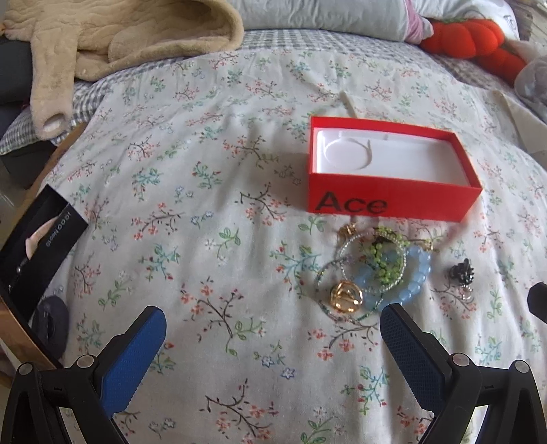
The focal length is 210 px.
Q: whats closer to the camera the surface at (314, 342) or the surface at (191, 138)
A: The surface at (314, 342).
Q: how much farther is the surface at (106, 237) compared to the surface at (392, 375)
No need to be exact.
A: Approximately 9 centimeters.
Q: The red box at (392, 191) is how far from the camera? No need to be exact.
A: Approximately 21 centimeters.
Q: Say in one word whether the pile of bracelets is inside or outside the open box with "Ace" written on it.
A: Outside
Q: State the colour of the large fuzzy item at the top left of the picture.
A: Beige
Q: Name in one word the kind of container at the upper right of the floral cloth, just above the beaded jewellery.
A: Box
